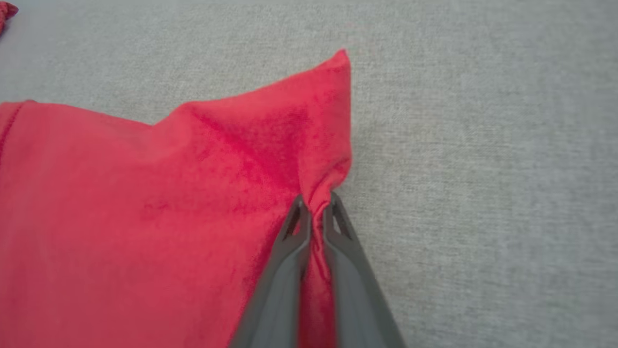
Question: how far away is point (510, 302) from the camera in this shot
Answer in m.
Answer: 0.098 m.

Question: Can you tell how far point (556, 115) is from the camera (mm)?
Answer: 126 mm.

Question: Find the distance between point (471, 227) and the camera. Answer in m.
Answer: 0.111 m.

